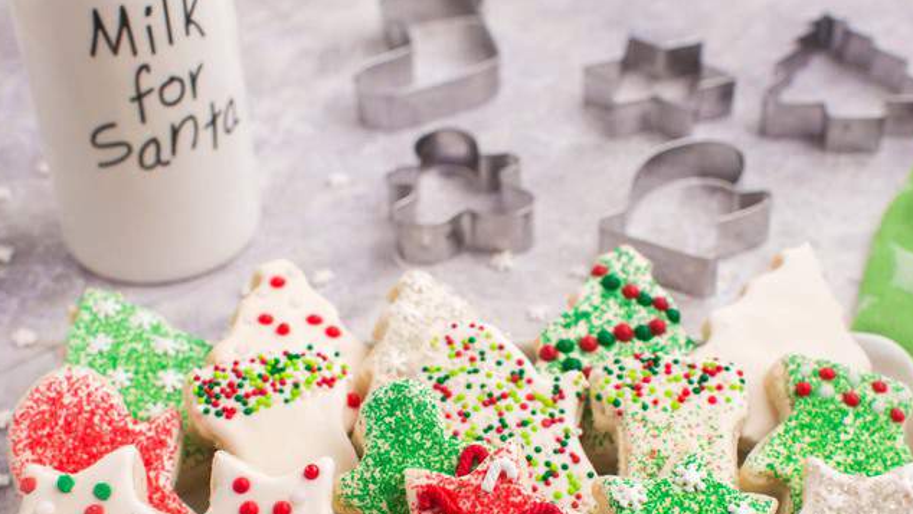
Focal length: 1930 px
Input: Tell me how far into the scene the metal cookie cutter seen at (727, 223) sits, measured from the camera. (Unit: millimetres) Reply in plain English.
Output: Roughly 726 mm from the viewpoint.
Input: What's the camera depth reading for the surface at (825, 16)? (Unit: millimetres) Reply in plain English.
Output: I'd estimate 823 mm.
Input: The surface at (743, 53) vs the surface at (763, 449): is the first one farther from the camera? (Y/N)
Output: Y.
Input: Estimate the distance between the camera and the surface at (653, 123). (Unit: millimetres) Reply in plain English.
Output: 797 mm from the camera.
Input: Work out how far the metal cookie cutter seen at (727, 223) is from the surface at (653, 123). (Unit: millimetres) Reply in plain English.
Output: The distance is about 88 mm.
